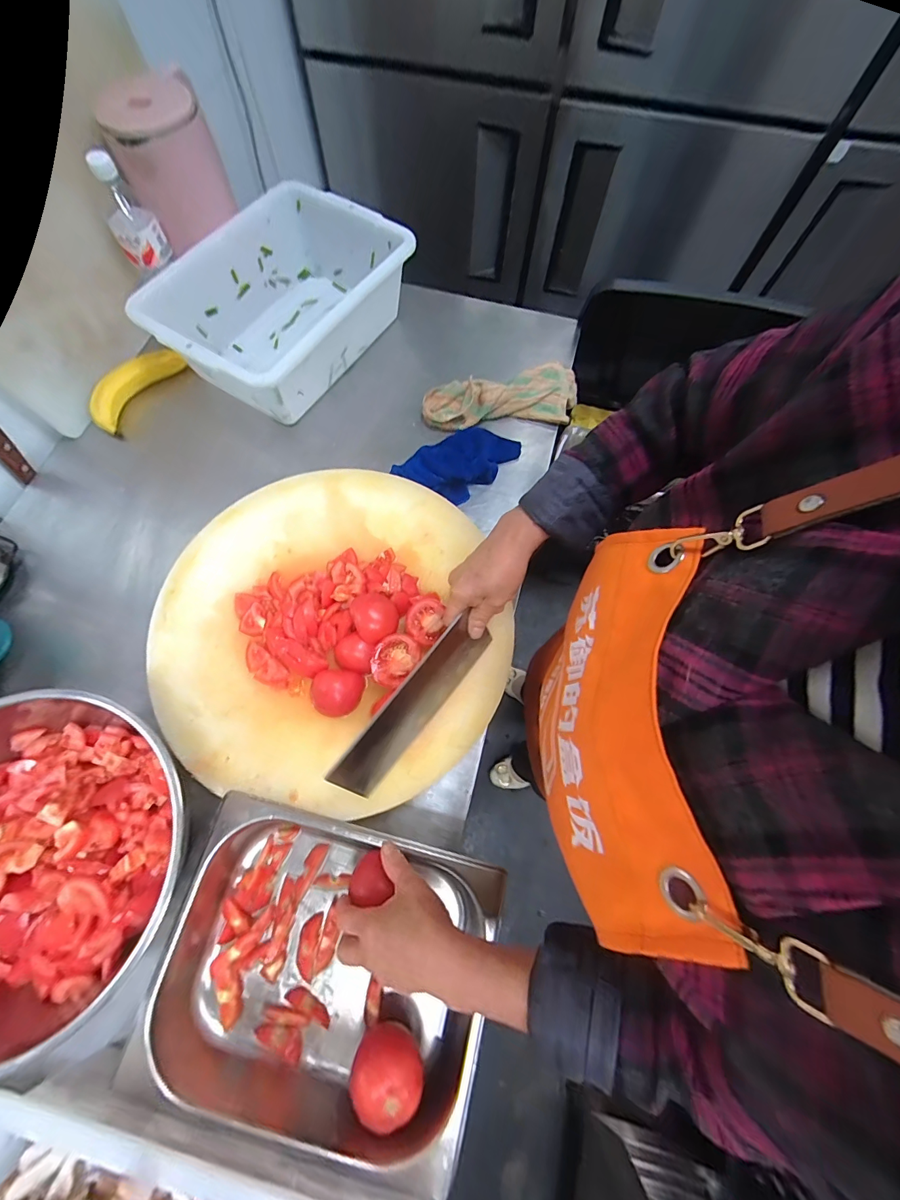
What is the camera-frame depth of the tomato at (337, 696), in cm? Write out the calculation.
Edges: (310, 689), (364, 689)
Actual size across the view: about 6.5 cm
Apparent size = 364 - 310 = 54 px
Focal length: about 410 px
Depth = focal length * actual size / apparent size = 410 * 6.5 / 54 = 49.4 cm
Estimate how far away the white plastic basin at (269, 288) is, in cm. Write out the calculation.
Edges: (366, 207), (200, 378)
Actual size across the view: about 40.7 cm
Apparent size = sqrt((366 - 200)^2 + (378 - 207)^2) = 238 px
Depth = focal length * actual size / apparent size = 410 * 40.7 / 238 = 70.1 cm
